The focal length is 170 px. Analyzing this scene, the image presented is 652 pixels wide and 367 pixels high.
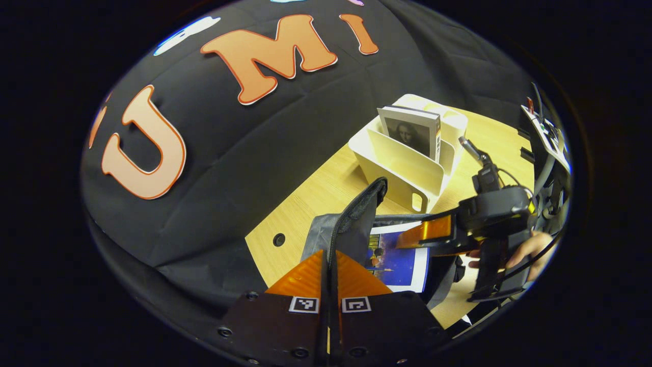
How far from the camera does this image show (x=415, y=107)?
16.27 inches

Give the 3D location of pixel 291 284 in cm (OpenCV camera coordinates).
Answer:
(-2.1, 7.0, 8.5)

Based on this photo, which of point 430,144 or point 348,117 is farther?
point 348,117

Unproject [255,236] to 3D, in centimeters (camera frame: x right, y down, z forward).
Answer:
(-29.8, 23.9, 62.0)

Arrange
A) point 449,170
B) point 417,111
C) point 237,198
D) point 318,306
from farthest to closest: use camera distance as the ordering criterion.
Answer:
point 237,198
point 449,170
point 417,111
point 318,306

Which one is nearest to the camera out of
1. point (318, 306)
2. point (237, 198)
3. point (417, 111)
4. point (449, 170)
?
point (318, 306)

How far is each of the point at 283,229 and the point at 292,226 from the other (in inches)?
1.55

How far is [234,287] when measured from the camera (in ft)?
1.884

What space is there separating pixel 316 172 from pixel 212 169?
40.8 cm

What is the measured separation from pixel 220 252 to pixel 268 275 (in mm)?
299

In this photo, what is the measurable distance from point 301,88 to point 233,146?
27.7cm

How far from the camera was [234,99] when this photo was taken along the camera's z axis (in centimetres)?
31.2

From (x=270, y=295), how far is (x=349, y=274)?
0.186 feet

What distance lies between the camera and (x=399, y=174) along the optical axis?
464 millimetres

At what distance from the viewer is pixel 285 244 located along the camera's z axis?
536 millimetres

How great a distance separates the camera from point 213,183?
0.420 meters

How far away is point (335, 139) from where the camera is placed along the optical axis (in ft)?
2.028

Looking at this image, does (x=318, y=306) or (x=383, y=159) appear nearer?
(x=318, y=306)

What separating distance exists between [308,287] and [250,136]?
458 mm

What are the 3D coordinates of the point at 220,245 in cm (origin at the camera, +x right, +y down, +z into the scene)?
(-46.2, 29.4, 56.8)

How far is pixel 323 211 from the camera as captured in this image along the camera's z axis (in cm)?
55.2

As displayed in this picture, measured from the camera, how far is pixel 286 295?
68mm

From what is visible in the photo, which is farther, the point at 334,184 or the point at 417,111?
the point at 334,184
